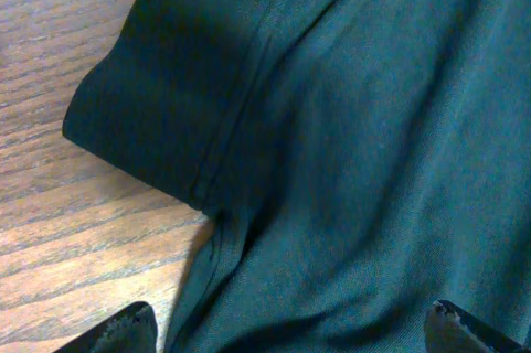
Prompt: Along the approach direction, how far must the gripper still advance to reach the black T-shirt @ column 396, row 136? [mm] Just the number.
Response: 109

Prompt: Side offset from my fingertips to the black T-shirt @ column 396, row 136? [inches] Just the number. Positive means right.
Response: +2.1

